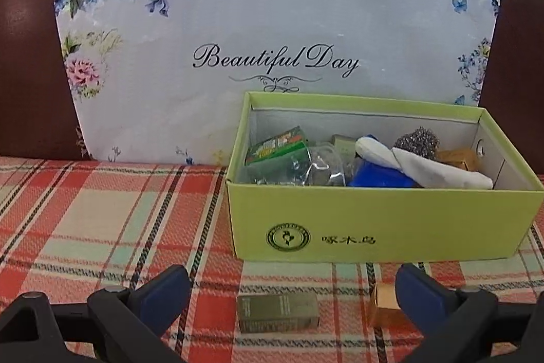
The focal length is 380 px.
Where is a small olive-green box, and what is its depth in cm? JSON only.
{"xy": [278, 312], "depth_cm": 27.0}
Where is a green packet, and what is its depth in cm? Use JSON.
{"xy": [280, 145], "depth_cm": 37.6}
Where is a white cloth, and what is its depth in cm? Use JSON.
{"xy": [431, 168], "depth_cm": 32.1}
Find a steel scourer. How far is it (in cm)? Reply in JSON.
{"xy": [418, 141], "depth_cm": 35.6}
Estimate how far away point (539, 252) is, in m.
0.350
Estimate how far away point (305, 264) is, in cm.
33.4
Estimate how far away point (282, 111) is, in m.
0.416
